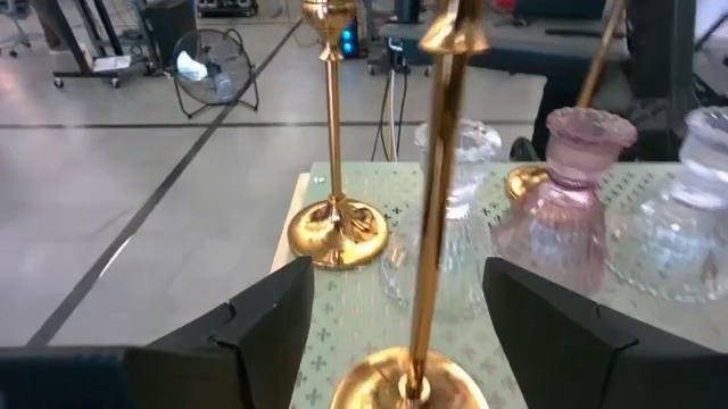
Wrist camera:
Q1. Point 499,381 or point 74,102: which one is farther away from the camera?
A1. point 74,102

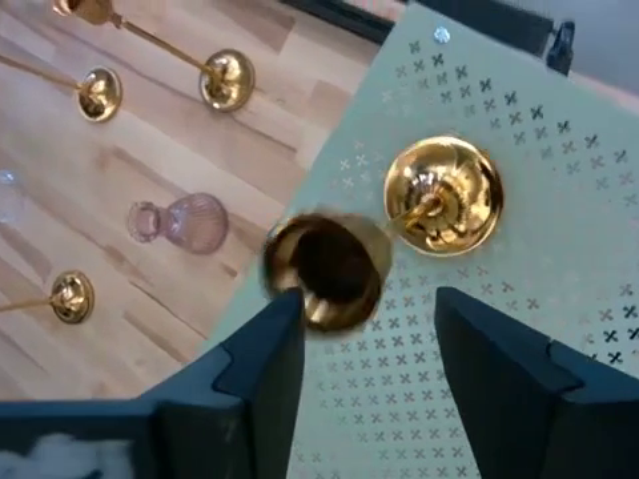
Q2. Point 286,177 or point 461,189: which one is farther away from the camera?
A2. point 286,177

